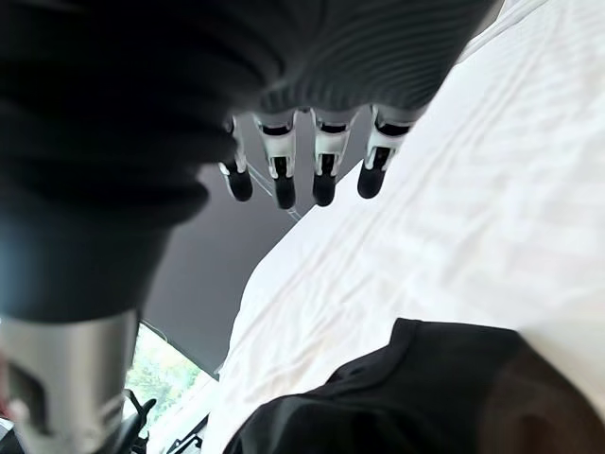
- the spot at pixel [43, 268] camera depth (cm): 8.6
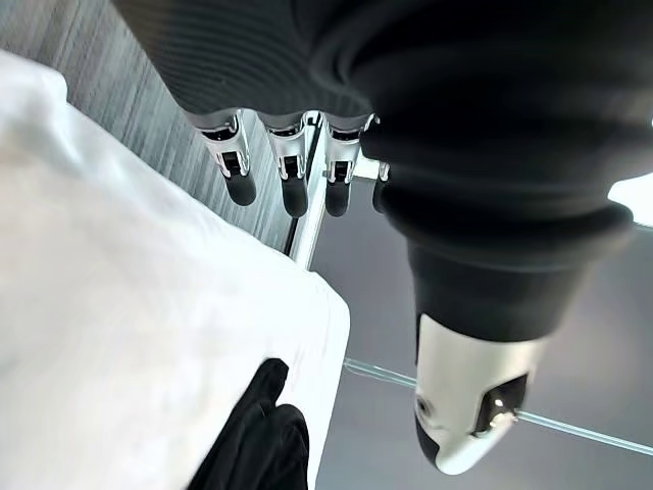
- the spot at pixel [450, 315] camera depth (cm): 8.4
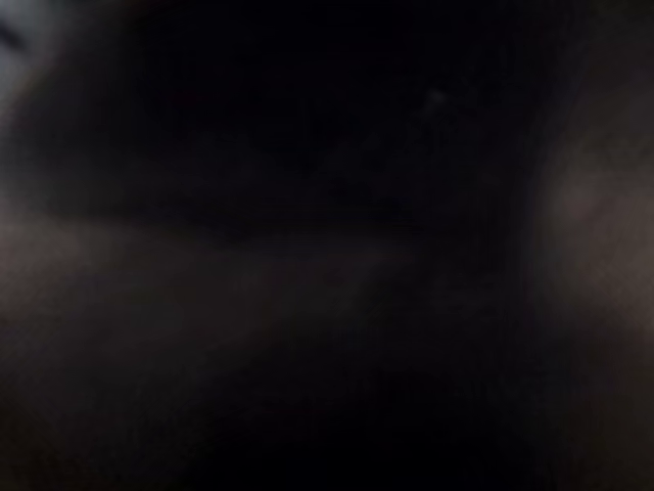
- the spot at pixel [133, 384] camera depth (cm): 10.6
